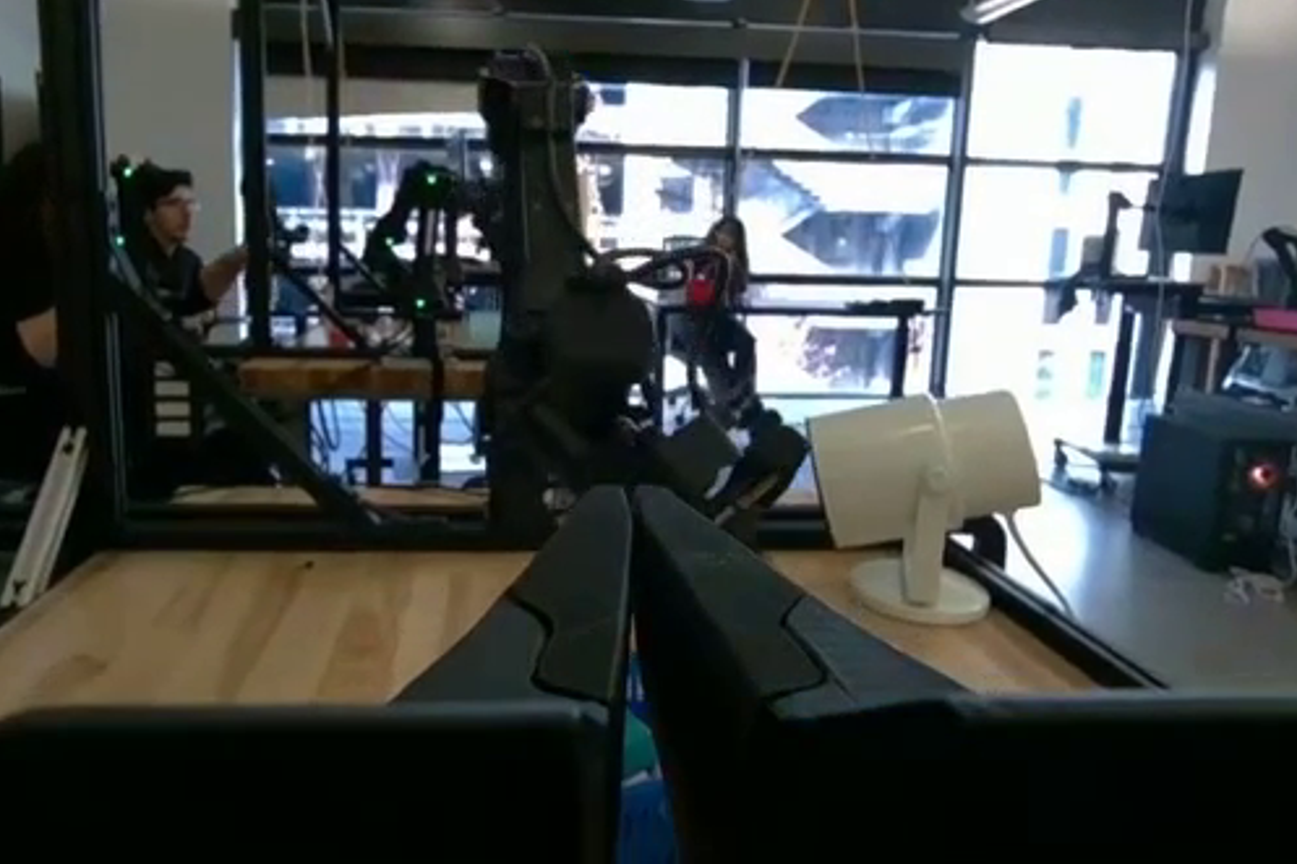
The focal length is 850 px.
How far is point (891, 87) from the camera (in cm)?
401.5
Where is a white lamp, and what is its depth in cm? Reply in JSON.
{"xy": [925, 463], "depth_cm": 61.0}
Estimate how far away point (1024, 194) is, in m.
4.10
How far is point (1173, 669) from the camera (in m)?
2.27
